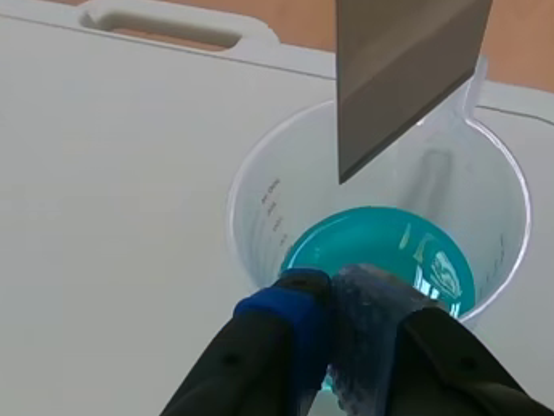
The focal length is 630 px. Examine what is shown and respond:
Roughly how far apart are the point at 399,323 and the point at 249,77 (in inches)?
11.17

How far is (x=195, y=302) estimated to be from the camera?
11.50 inches

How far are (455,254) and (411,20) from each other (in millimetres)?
139

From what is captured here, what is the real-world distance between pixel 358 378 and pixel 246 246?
10.7 centimetres

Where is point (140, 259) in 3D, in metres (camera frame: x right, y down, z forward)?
(-0.067, 0.026, 0.309)

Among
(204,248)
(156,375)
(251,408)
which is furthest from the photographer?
(204,248)

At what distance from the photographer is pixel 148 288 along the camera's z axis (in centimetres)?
29.9

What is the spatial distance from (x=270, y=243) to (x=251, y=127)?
11.6cm

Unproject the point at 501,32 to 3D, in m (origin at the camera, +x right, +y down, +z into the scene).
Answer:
(0.236, -0.183, 0.683)

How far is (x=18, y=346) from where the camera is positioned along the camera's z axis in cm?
29.1

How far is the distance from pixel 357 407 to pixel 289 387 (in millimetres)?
18

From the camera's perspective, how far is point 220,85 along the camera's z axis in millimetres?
365

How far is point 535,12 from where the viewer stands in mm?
693

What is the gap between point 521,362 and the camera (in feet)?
0.840

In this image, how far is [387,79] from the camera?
5.38 inches

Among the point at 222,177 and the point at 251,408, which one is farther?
the point at 222,177

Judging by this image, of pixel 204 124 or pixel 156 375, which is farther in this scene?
pixel 204 124

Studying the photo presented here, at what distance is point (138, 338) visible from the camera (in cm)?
28.6

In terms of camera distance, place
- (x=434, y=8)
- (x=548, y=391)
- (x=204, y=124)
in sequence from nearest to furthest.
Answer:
(x=434, y=8) < (x=548, y=391) < (x=204, y=124)

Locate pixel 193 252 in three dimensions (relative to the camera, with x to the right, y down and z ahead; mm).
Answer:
(-41, 22, 307)

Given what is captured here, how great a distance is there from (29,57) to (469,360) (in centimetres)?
37.6

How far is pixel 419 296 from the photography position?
0.108 meters
